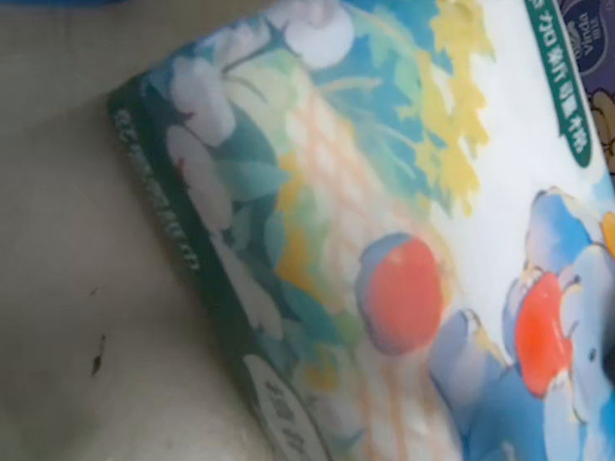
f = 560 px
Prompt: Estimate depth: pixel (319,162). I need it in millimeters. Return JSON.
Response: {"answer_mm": 85}

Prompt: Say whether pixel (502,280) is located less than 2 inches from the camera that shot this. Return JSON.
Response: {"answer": false}

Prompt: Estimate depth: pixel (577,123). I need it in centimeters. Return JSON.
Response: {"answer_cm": 11.1}

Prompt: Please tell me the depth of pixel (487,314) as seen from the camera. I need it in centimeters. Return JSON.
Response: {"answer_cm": 9.7}

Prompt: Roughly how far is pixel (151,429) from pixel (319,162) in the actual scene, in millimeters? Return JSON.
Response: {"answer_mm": 71}

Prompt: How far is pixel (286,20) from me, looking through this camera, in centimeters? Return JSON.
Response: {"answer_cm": 8.3}

